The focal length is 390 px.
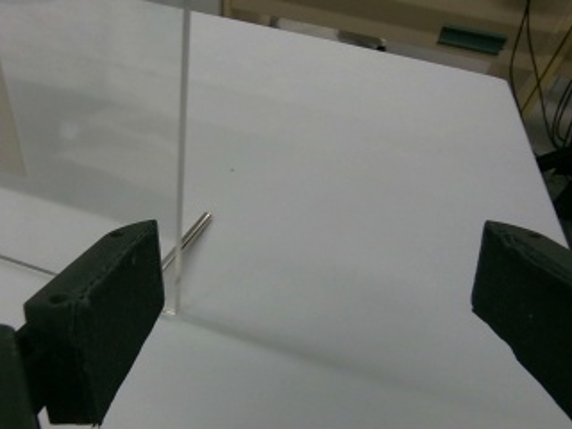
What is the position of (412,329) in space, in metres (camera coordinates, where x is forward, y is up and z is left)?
(0.196, -0.058, -0.064)

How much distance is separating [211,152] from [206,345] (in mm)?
151

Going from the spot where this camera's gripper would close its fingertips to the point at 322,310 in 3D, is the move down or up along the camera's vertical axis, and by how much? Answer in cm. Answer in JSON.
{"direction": "down", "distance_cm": 4.2}

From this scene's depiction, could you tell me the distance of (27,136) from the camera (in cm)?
15.9

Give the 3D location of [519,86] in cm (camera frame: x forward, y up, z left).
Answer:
(130.4, 43.2, -78.8)

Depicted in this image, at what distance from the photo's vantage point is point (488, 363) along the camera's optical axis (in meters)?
0.188

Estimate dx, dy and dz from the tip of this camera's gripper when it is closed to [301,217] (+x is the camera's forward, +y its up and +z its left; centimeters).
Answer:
(13.3, 0.5, -0.1)

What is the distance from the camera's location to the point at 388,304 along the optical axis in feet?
0.676

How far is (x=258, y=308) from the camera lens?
0.640ft

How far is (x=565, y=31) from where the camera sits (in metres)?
1.161

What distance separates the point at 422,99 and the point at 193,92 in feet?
0.737

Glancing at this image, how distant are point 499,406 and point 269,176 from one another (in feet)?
0.606

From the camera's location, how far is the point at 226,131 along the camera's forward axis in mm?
307

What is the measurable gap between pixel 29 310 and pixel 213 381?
0.120 meters

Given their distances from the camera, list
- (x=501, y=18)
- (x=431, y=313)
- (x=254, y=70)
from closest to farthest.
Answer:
1. (x=431, y=313)
2. (x=254, y=70)
3. (x=501, y=18)

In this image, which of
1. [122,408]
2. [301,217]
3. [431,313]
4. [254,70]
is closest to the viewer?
[122,408]

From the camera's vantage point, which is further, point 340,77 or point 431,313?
point 340,77

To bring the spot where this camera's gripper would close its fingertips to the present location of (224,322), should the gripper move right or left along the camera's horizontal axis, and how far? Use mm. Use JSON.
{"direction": "left", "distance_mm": 38}

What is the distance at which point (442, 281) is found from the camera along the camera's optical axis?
222 mm

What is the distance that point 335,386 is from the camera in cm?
17.1

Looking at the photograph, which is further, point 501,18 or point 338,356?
point 501,18

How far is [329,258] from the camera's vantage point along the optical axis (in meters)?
0.224

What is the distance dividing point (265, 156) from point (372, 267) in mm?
118

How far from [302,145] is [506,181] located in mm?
161

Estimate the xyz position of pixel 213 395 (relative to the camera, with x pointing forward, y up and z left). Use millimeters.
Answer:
(162, -76, 30)

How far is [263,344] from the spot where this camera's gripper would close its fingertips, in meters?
0.090
